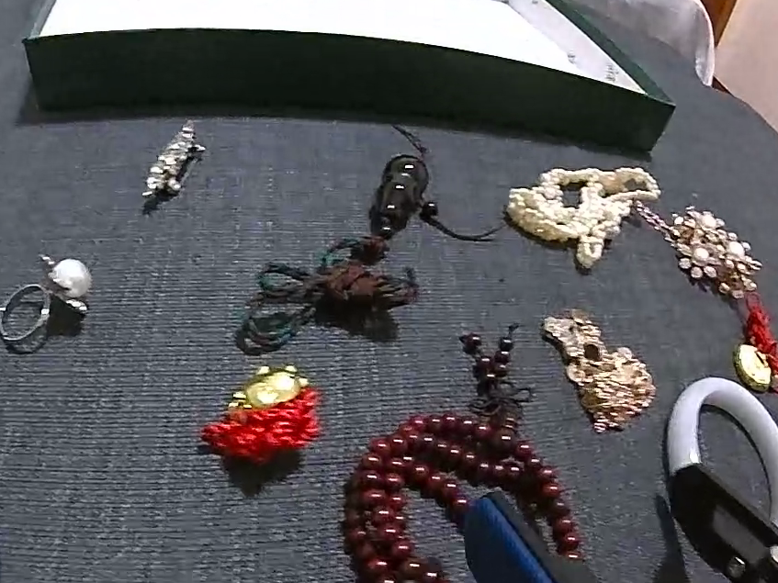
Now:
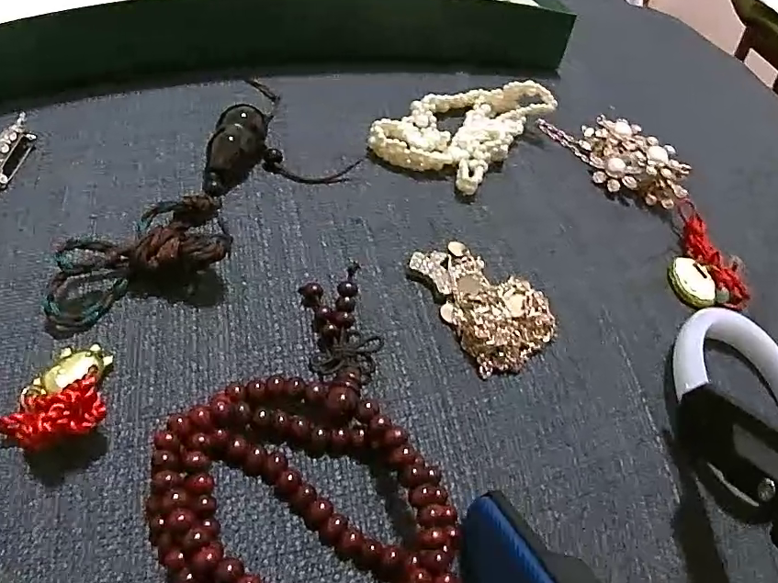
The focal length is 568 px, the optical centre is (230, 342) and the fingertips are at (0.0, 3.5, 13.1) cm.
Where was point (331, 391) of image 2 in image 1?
[495, 431]
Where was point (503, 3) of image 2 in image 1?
[616, 87]
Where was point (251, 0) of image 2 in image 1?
[403, 51]
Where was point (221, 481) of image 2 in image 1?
[408, 501]
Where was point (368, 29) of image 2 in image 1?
[502, 96]
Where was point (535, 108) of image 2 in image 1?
[640, 194]
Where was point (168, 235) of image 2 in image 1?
[359, 273]
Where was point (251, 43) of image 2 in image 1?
[397, 91]
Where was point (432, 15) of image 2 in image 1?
[557, 91]
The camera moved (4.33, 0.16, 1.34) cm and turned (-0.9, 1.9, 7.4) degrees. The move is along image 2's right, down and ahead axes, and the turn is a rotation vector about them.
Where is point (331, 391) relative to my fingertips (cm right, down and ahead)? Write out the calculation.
Same point in image 1: (495, 431)
Lens distortion: too large to triangulate
Estimated depth ≈ 12.2 cm
Right of the camera = (x − centre x) × depth ÷ focal length = (331 − 230) × 12.2 ÷ 568 = 2.2 cm
Down from the camera = (y − centre y) × depth ÷ focal length = (391 − 342) × 12.2 ÷ 568 = 1.1 cm
From the fingertips = (right, down, depth) − fingertips = (2.2, 1.1, 12.2) − (0.0, 3.5, 13.1) = (2.2, -2.4, -0.9) cm
Would the fingertips close on that exact spot? no
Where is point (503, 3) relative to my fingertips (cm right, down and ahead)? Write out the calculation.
Same point in image 1: (616, 87)
Lens distortion: too large to triangulate
Estimated depth ≈ 20.1 cm
Right of the camera ≈ 12.3 cm
Down from the camera ≈ -15.3 cm
From the fingertips = (right, down, depth) − fingertips = (12.3, -15.3, 20.1) − (0.0, 3.5, 13.1) = (12.3, -18.8, 7.0) cm
Would the fingertips close on that exact spot? no
